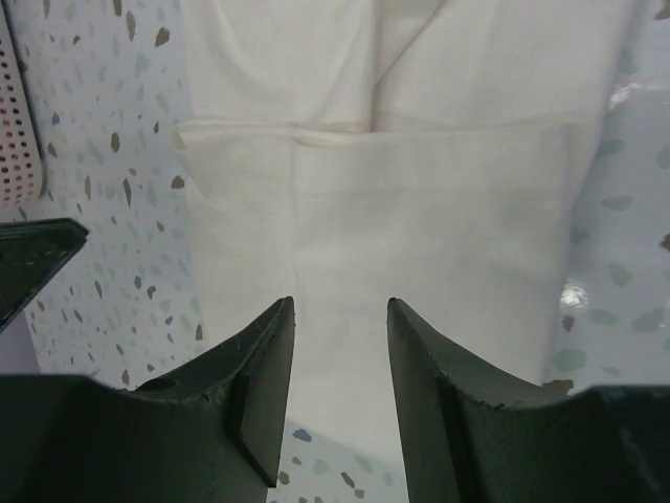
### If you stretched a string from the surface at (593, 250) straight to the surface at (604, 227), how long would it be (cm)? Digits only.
1.1

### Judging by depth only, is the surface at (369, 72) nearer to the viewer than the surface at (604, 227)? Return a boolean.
False

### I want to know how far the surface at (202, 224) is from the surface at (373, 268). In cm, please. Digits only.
15.6

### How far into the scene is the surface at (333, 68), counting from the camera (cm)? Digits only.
23.0

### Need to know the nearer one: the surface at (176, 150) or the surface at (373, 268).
surface at (373, 268)

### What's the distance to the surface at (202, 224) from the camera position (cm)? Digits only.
32.9

